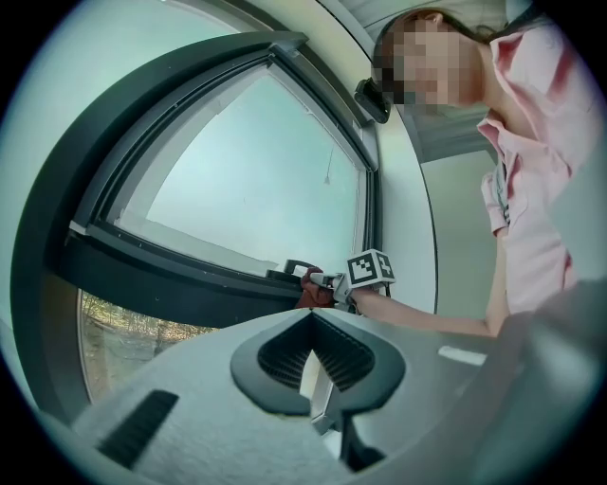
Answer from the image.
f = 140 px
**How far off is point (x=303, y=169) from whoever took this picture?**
47.8 cm

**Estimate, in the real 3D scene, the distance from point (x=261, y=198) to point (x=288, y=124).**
33.5 cm

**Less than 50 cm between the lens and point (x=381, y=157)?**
no

